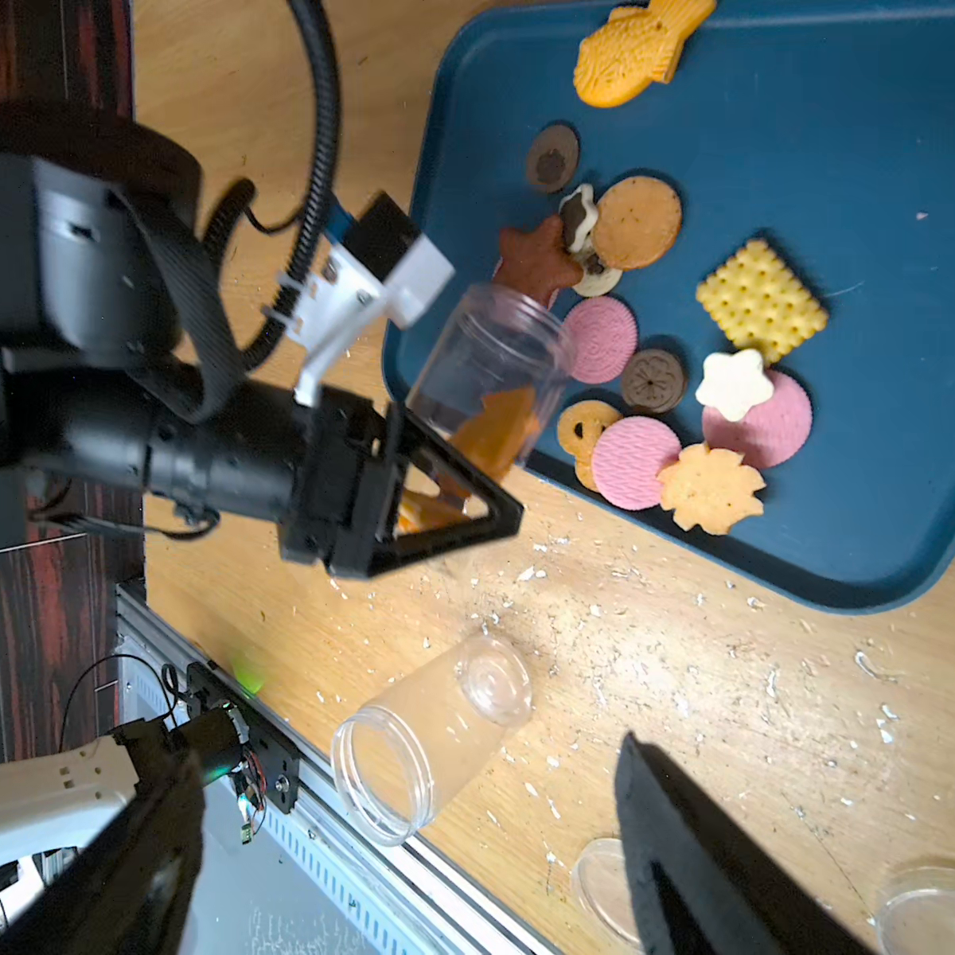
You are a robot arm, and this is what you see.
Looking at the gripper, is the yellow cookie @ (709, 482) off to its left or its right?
I'd say right.
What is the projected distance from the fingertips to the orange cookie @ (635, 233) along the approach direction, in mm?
Approx. 222 mm.
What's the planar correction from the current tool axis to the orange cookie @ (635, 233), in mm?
You'd move 111 mm right and 69 mm up.
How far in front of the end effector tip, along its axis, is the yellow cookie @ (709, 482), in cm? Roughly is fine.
About 16 cm, forward only.
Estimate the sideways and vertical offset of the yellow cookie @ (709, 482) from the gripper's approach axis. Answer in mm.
The gripper should go 140 mm right and 27 mm down.
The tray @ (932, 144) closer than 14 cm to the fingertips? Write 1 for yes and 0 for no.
0
